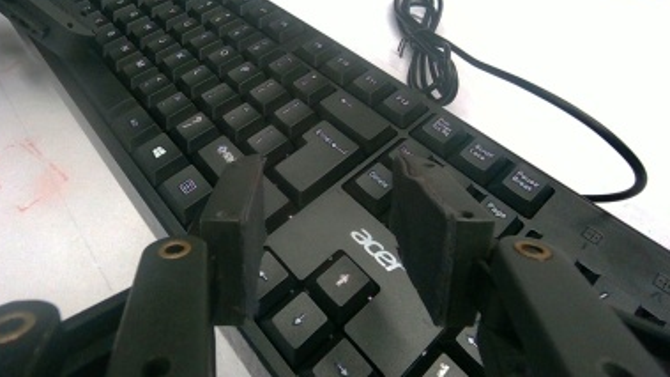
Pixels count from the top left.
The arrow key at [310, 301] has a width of 0.7 inches.
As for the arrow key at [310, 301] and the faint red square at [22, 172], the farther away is the faint red square.
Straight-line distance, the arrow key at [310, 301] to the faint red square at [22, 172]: 6.1 inches.
